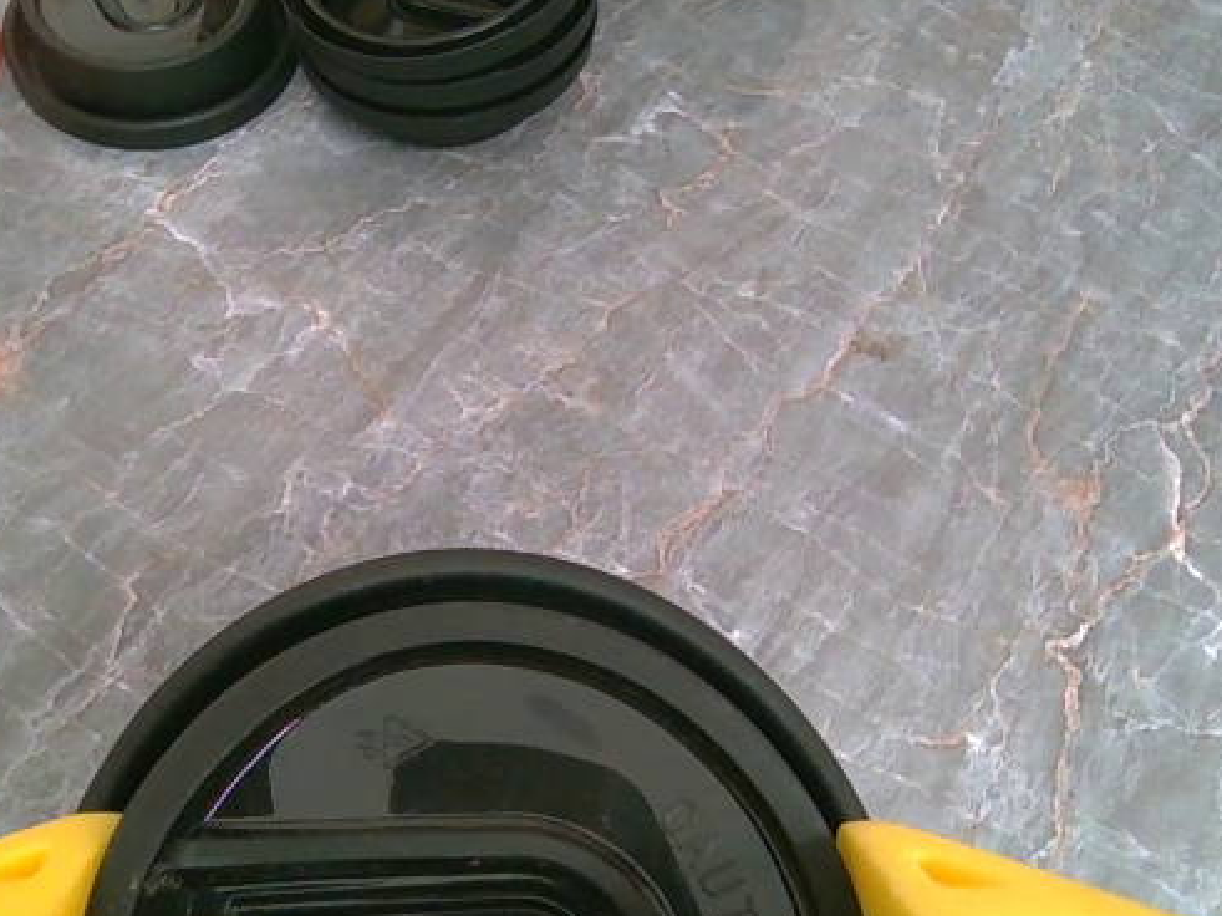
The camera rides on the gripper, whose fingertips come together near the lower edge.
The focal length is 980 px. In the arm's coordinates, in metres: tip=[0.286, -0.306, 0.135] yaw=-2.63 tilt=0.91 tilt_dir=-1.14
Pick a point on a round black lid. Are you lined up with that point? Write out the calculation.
Round black lid: at (474, 835)
Going straight down, the gripper lands at: (483, 874)
Gap right in the picture ≈ -0.002 m
Gap up in the picture ≈ 0.003 m
Picture right, in the arm's axes = (cos(yaw), sin(yaw)) = (cos(-2.63), sin(-2.63)) = (-0.872, -0.490)
Picture up, in the arm's axes = (-sin(yaw), cos(yaw)) = (0.490, -0.872)
Move = gap right × picture right + gap up × picture up = -0.002 × (-0.872, -0.490) + 0.003 × (0.490, -0.872) = (0.003, -0.002) m
New position = tip + move = (0.286, -0.306) + (0.003, -0.002) = (0.289, -0.308) m
Distance to move = √(0.003² + (-0.002)²) = 0.004 m
Lined up (within 0.02 m)? 0.004 < 0.02, so yes
